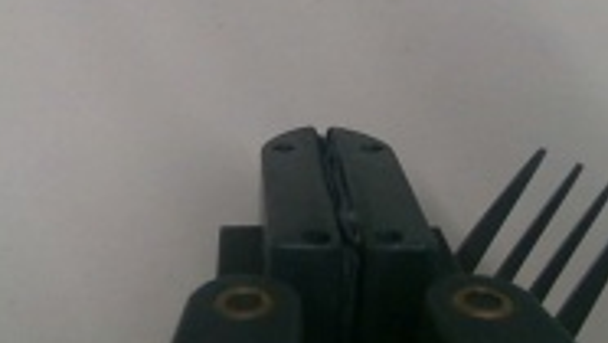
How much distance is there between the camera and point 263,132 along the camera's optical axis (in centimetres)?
12.8

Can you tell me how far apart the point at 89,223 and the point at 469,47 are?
3.02 inches

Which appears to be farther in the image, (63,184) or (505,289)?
(63,184)

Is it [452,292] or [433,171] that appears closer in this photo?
[452,292]

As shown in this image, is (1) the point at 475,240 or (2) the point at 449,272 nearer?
(2) the point at 449,272

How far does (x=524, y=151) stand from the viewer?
13.1 cm

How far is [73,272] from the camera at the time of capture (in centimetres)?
12.0

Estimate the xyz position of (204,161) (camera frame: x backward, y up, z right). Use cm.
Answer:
(-12.6, 0.2, -1.8)

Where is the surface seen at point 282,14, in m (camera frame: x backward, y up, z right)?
(-0.134, 0.030, -0.004)

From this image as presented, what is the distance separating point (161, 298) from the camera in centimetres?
12.0

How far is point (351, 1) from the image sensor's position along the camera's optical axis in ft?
0.44

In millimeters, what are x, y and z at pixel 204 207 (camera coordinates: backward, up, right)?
(-124, -6, -18)

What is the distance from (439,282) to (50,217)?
0.07m

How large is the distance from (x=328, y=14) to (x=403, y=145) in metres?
0.03

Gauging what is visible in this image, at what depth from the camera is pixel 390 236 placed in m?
0.08

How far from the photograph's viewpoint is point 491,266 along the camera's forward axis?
4.93 inches

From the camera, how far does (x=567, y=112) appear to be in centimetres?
13.4

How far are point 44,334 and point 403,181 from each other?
0.222 feet

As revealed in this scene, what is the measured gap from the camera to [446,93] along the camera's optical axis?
0.13 metres

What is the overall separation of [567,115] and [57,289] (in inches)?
3.79
